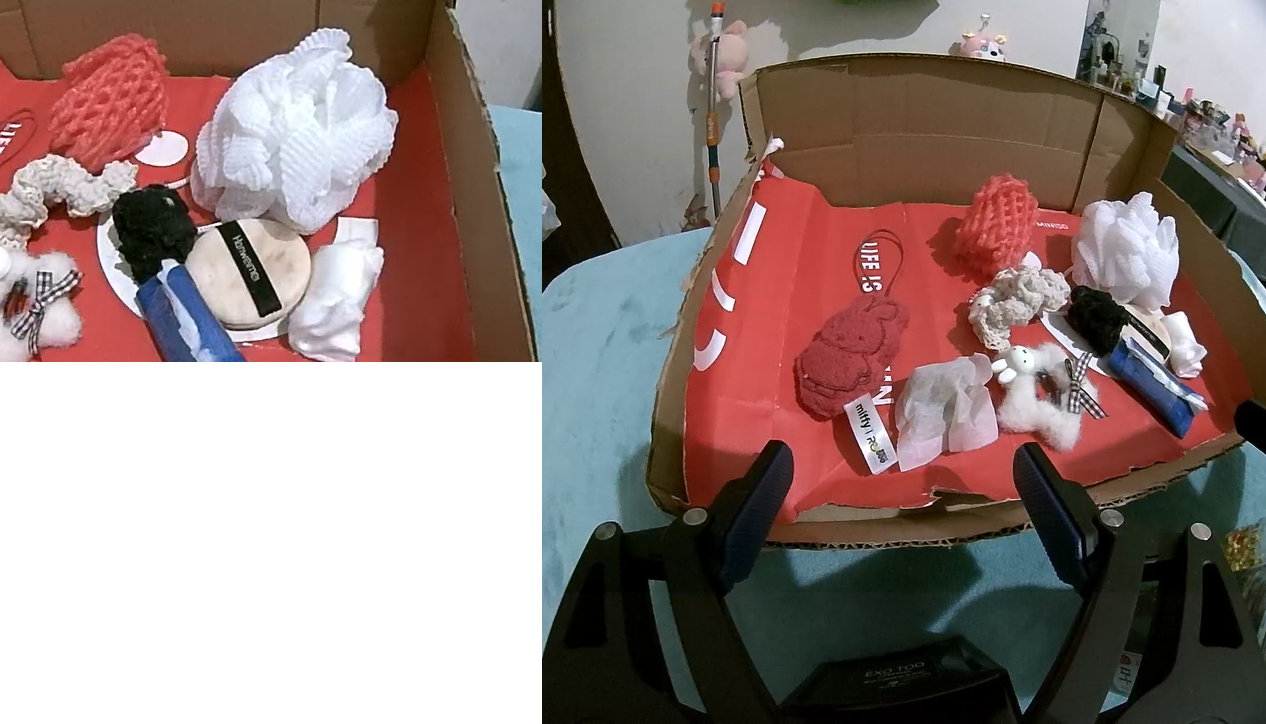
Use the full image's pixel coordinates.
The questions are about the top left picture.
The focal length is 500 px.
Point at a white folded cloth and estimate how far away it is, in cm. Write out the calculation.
Location: (338, 302)
Edge pixels: (310, 281), (370, 297)
Apparent size = sqrt((370 - 310)^2 + (297 - 281)^2) = 62 px
Physical size: about 2.4 cm
Depth = focal length * physical size / apparent size = 500 * 2.4 / 62 = 19.4 cm
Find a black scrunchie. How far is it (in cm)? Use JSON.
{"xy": [151, 229], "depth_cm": 19.6}
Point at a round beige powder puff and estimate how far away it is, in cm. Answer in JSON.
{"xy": [249, 278], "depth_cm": 20.2}
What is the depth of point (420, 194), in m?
0.236
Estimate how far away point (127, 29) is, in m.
0.298
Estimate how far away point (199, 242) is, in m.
0.216
